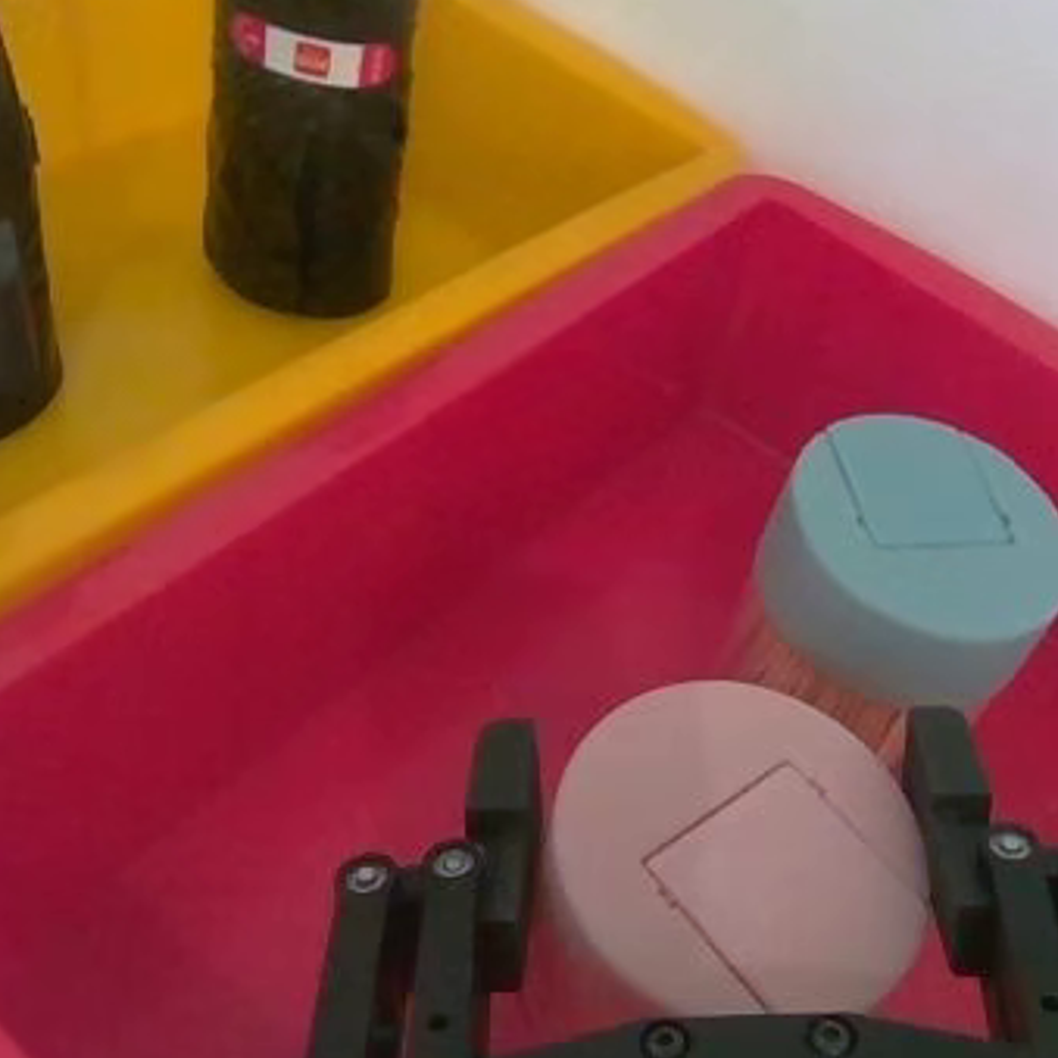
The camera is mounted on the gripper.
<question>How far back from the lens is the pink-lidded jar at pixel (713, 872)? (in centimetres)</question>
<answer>13.6 centimetres</answer>
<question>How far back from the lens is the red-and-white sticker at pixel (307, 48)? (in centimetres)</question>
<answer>25.3 centimetres</answer>
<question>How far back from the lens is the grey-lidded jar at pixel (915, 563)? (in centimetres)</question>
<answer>18.5 centimetres</answer>
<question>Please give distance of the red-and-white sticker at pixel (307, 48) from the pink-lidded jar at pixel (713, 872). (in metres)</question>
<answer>0.195 metres</answer>
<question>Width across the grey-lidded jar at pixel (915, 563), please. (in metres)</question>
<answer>0.044 metres</answer>
